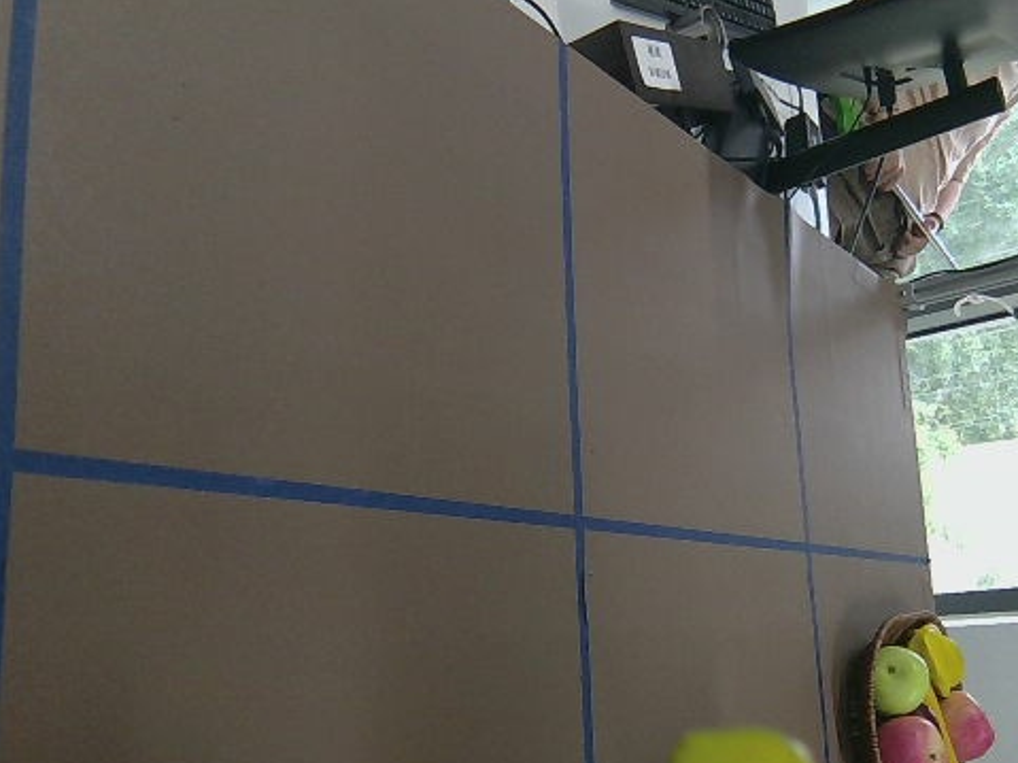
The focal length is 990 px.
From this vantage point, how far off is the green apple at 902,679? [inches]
Somewhere near 43.0 inches.
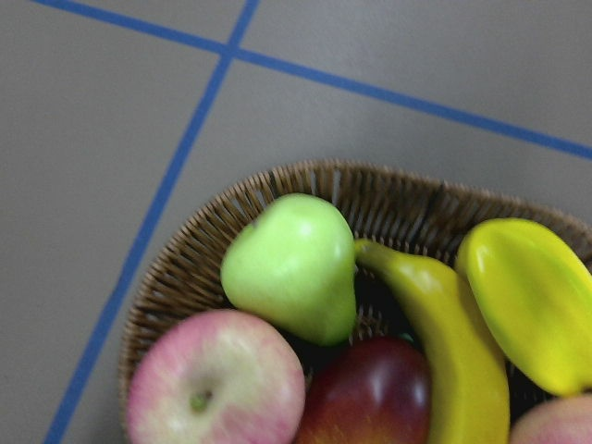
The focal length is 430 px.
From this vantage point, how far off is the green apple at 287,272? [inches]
Somewhere near 8.0 inches.
